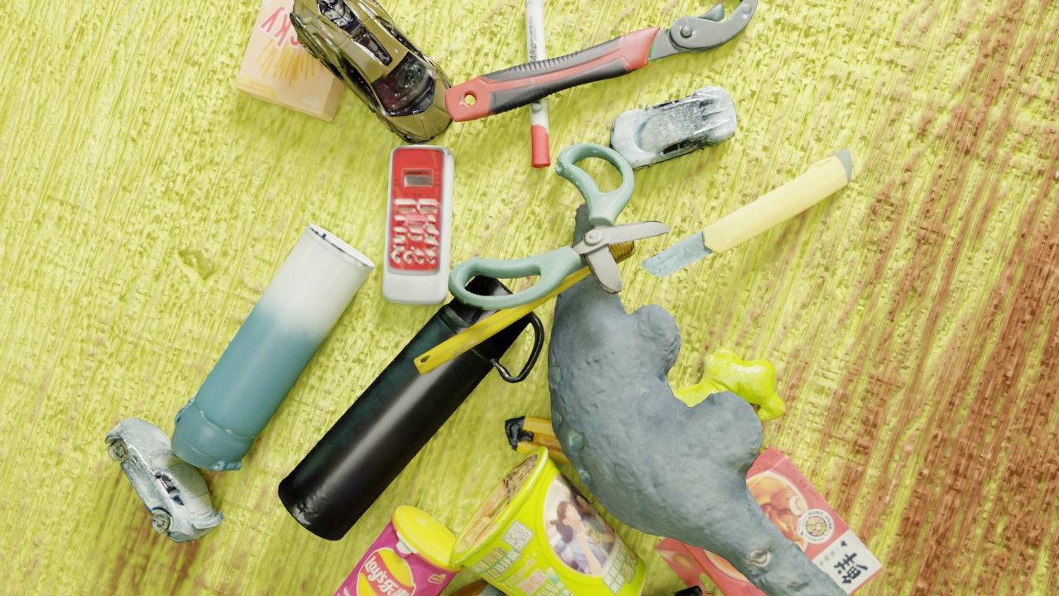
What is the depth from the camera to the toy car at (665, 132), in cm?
61.9
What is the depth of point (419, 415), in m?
0.575
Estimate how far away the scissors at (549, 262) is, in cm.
58.5
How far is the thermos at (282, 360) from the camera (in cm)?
63.0
